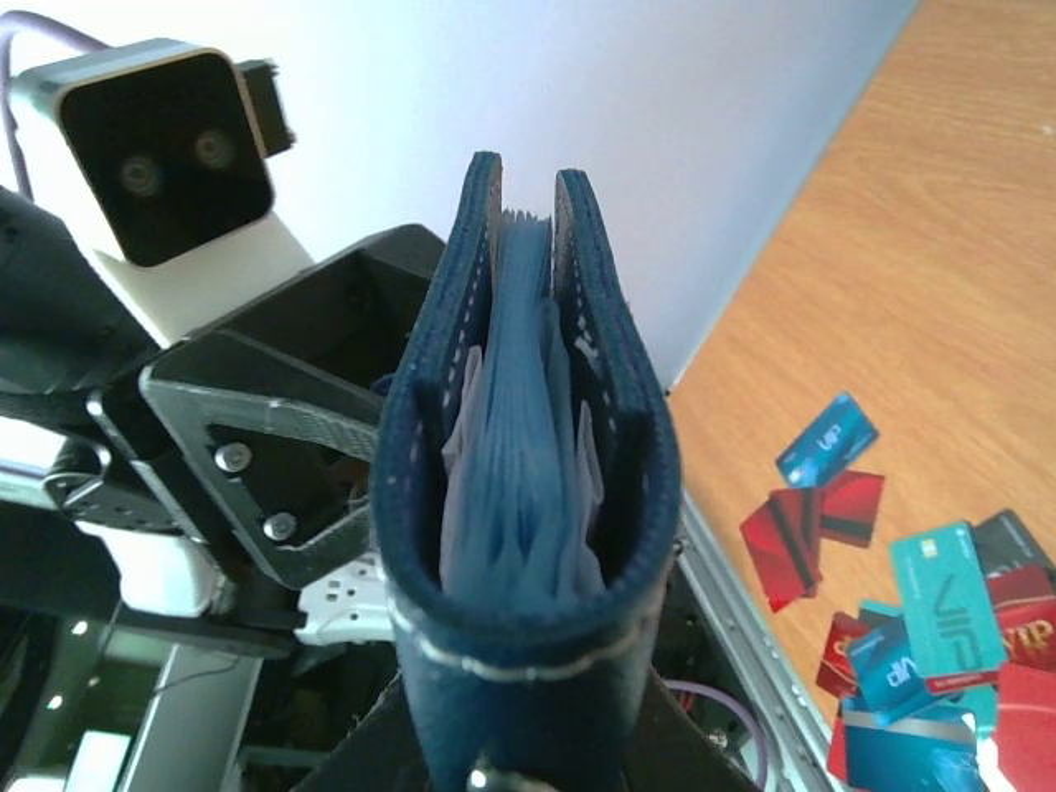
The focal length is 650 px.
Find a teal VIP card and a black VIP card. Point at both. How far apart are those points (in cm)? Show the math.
Teal VIP card: at (947, 611), depth ≈ 38.8 cm
Black VIP card: at (1007, 545), depth ≈ 37.2 cm
Difference across the image ≈ 5.0 cm
Depth difference = 38.8 − 37.2 = 1.6 cm
Straight-line distance = √(difference across the image² + depth difference²) = √(5.0² + 1.6²) = 5.2 cm
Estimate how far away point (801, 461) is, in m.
0.531
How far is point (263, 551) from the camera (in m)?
0.162
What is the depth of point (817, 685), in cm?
45.5
